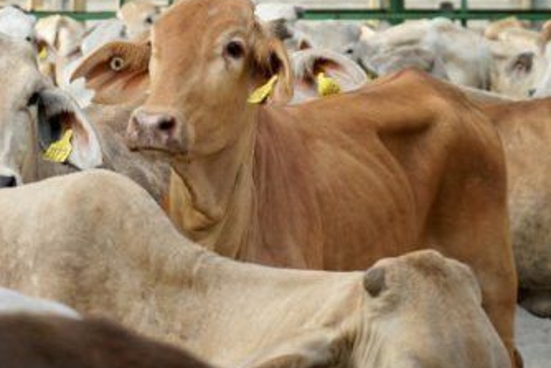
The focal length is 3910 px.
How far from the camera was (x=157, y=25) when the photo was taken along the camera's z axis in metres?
12.3

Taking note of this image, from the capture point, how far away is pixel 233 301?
319 inches

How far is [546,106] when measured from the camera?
63.2 feet

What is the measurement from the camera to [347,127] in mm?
13834

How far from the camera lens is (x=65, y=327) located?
3.99 metres

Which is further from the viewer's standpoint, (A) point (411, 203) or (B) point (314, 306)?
(A) point (411, 203)

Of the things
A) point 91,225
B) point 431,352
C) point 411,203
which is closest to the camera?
point 431,352

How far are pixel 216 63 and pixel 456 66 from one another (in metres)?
20.5

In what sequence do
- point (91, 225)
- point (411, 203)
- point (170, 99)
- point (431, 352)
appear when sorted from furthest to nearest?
point (411, 203) > point (170, 99) > point (91, 225) > point (431, 352)

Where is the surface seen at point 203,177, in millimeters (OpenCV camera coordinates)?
(-218, -20, 11880)

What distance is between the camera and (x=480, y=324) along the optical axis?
7.41 metres

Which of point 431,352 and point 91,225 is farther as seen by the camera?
point 91,225

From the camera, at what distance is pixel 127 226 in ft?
27.7

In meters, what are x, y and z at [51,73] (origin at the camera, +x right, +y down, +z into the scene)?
(-1.46, -0.72, 25.57)

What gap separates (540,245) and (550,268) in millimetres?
119

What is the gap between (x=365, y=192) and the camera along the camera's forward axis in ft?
43.4

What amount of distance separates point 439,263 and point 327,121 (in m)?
6.39

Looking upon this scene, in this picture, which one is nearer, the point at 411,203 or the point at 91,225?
the point at 91,225

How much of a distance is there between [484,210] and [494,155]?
26cm

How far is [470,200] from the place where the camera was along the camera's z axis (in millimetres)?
14774

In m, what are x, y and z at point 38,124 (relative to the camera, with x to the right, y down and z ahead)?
(-0.76, -0.19, 12.52)

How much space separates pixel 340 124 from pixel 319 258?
1.39m

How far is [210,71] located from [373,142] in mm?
2012
